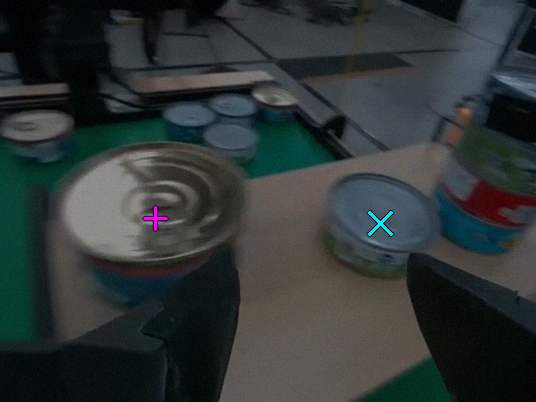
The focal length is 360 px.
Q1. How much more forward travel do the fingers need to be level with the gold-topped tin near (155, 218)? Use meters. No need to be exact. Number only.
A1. 0.05

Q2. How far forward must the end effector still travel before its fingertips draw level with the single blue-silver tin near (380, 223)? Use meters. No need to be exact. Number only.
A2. 0.14

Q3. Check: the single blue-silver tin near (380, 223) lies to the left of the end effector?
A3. No

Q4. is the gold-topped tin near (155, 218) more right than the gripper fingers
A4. No

